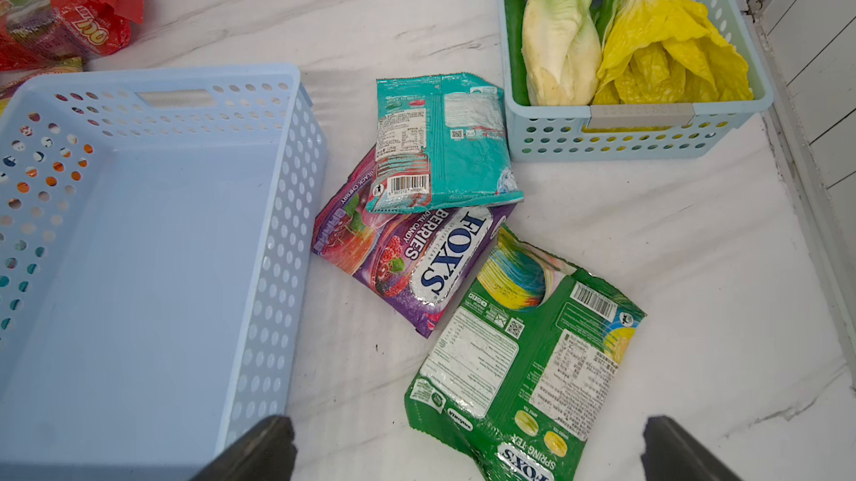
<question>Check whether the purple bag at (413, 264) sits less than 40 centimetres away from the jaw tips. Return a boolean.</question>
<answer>True</answer>
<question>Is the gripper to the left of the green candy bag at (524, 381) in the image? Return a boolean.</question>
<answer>True</answer>
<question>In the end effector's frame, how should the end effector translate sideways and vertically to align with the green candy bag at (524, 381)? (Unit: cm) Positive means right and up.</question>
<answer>[4.1, -13.0]</answer>
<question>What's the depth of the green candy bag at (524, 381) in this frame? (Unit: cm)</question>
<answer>27.2</answer>
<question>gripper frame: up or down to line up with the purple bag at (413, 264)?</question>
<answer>down</answer>
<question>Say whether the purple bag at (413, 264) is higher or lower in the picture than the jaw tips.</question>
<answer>Higher</answer>
